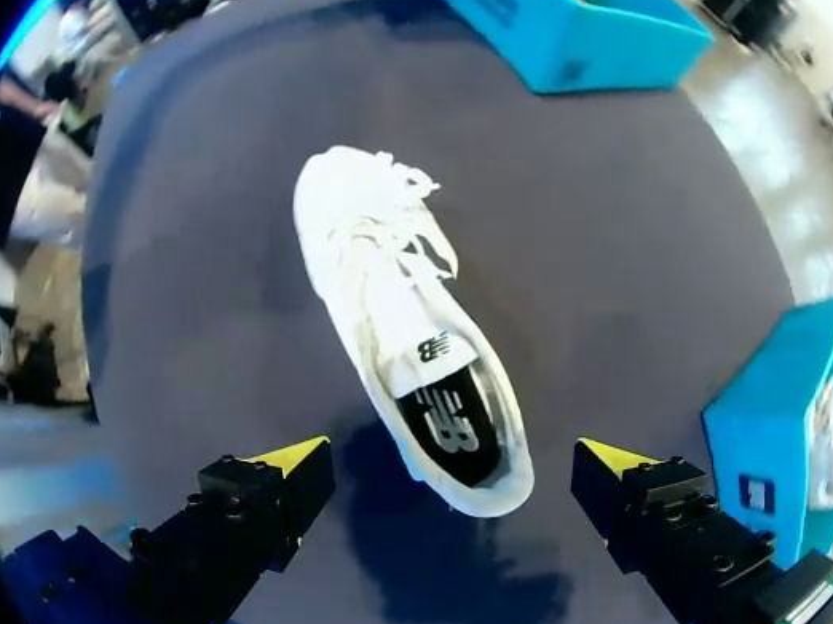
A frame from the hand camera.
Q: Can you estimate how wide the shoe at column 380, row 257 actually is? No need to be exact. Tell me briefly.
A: 3 inches wide.
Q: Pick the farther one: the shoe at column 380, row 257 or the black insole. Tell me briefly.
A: The black insole is further.
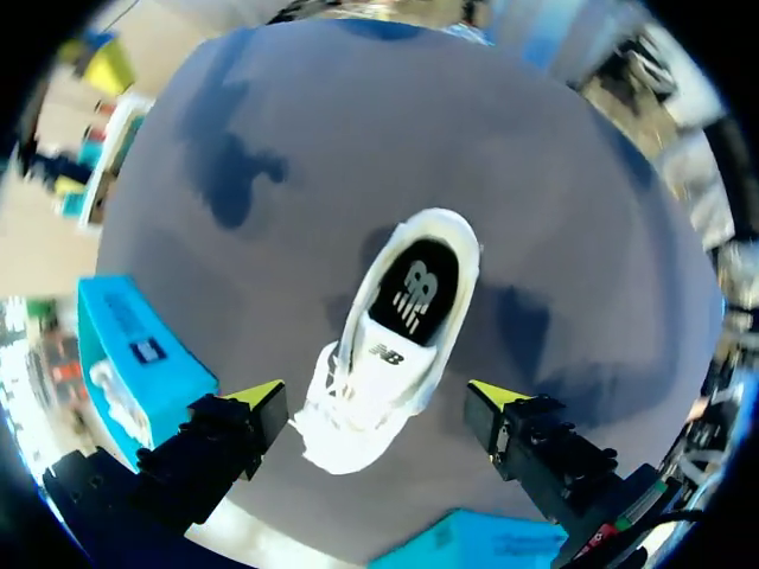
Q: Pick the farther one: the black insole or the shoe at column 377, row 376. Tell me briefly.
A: The black insole is further.
